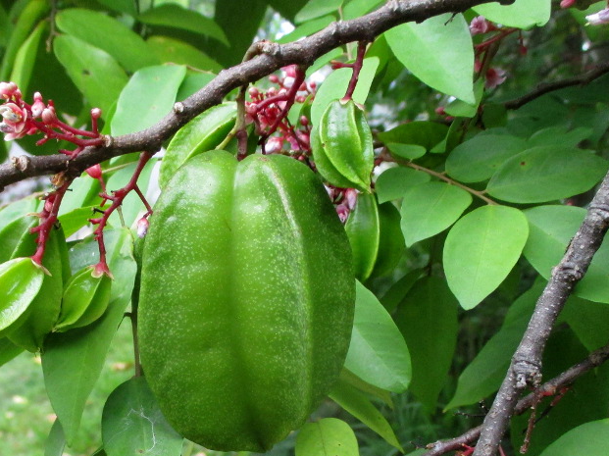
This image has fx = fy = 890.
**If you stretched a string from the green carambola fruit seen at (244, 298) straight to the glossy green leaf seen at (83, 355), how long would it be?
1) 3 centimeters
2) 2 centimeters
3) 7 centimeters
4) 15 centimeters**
3

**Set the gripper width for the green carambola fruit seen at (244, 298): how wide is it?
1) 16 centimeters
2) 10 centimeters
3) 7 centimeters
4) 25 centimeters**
3

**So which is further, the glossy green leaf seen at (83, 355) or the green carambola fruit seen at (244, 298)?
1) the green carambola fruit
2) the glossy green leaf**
2

